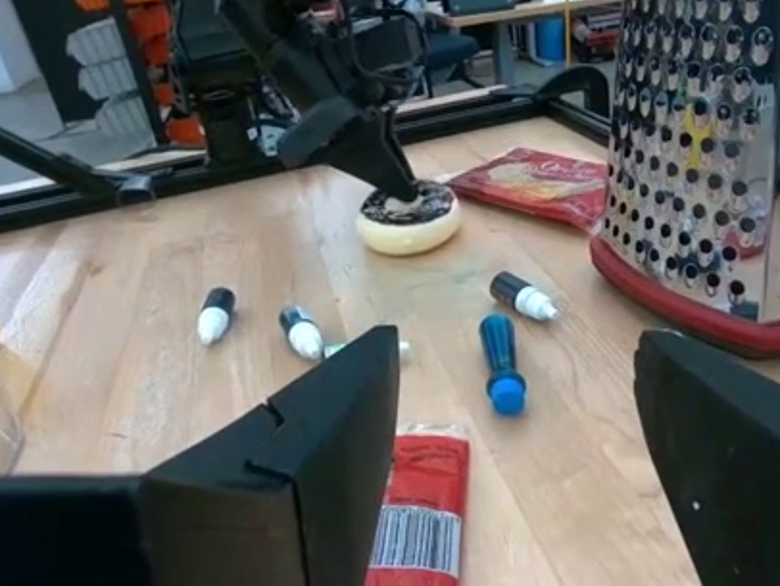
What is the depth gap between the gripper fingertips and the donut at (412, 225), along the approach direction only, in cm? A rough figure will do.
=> 35
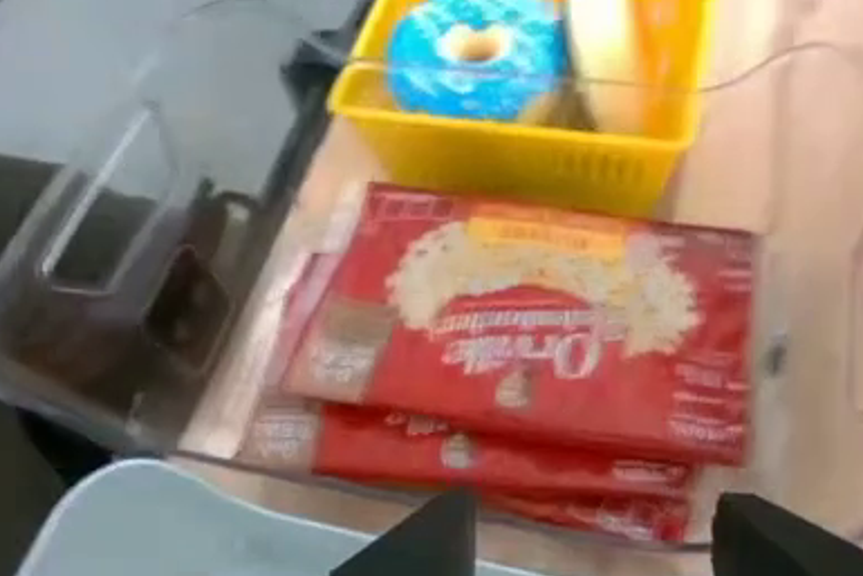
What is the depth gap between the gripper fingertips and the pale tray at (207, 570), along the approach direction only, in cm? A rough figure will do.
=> 12
